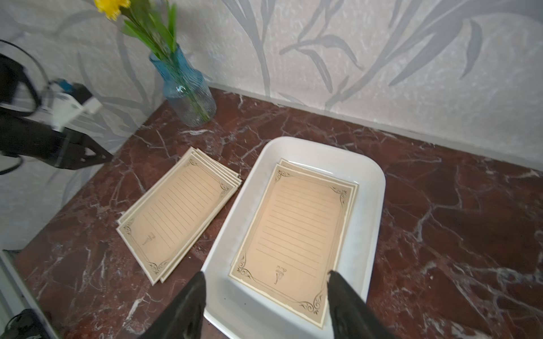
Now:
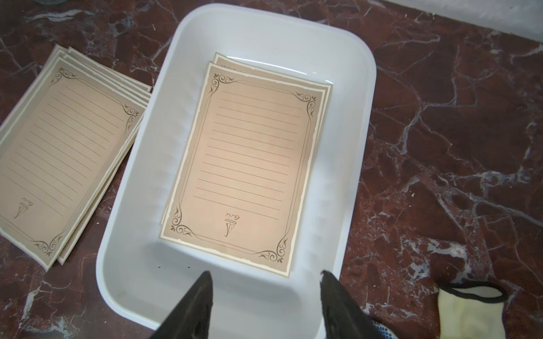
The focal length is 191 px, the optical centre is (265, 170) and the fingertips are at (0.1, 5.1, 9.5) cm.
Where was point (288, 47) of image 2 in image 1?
[328, 160]
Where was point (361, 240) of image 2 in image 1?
[386, 310]
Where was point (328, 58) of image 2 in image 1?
[354, 169]
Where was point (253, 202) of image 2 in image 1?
[297, 260]
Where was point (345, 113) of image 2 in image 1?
[367, 204]
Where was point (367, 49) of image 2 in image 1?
[378, 167]
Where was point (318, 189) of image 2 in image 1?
[347, 258]
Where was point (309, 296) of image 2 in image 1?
out of view
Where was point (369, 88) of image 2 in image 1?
[381, 191]
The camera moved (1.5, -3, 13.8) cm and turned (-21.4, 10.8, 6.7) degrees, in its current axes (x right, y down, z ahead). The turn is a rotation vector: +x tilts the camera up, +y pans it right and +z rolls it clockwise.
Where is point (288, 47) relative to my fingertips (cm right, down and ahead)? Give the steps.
Same point in image 1: (328, 160)
Lens distortion: small, but non-square pixels can throw off triangulation
Depth ≈ 26.1 cm
Right of the camera ≈ 3.1 cm
Down from the camera ≈ -15.7 cm
From the fingertips = (right, down, depth) - fingertips = (3.1, -15.7, 26.1) - (0.1, 5.1, 9.5) = (3.0, -20.8, 16.6) cm
Between the fingers? no
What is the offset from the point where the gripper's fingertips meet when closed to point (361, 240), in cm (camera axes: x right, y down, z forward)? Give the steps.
Same point in image 1: (386, 310)
Lens distortion: small, but non-square pixels can throw off triangulation
Depth ≈ 26.4 cm
Right of the camera ≈ 13.4 cm
Down from the camera ≈ 9.1 cm
From the fingertips = (right, down, depth) - fingertips = (13.4, 9.1, 26.4) - (0.1, 5.1, 9.5) = (13.3, 4.0, 16.9) cm
Between the fingers? no
